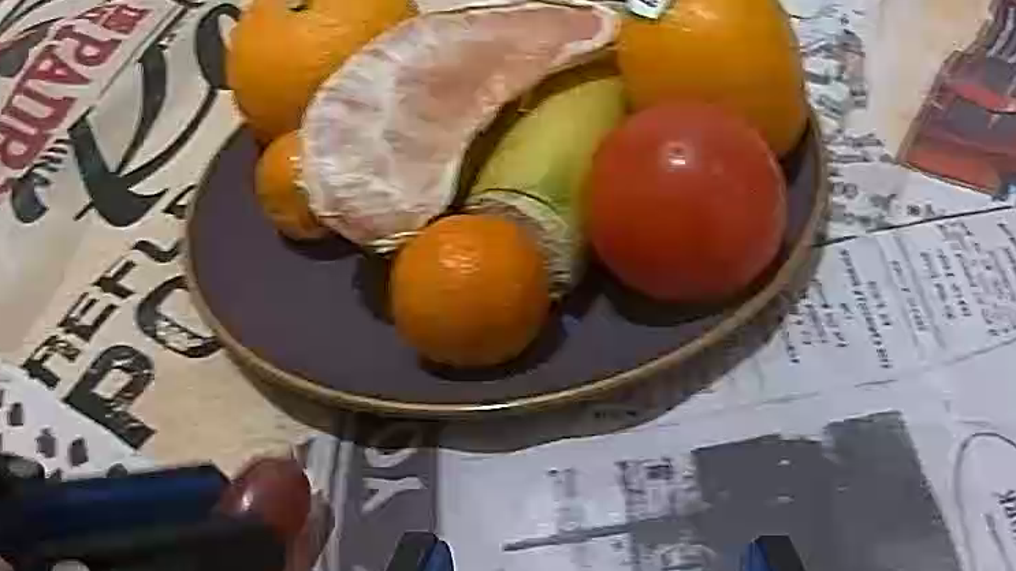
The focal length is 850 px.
Operator: Considering the location of the banana located at <533, 175>, what displacement along the camera's left/right, up/down and forward/back would the dark round plate located at <290, 310> need to reach it? (in centimeters) Count left and down and forward as positive. Answer in JSON.
Robot: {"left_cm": -6.9, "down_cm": -3.3, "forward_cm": -1.5}
Operator: Given the dark round plate located at <290, 310>, is the red tomato located at <685, 205> left or right of it in the image? Answer in JSON.
Robot: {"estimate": "right"}
Operator: Does the red tomato located at <685, 205> span less than 10 cm in width? Answer in JSON.
Robot: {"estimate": true}
Operator: Find the peeled pomelo segment in the image. Is the red tomato located at <685, 205> to the right or left of it? Answer in JSON.
Robot: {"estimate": "right"}
Operator: Considering only the image's vertical axis, to reach the peeled pomelo segment, which way does the dark round plate located at <290, 310> need to move? Answer in JSON.
Robot: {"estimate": "up"}
Operator: To place the dark round plate located at <290, 310> at the red tomato located at <685, 205>, would a person move it down or up in the picture? Answer in JSON.
Robot: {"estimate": "up"}
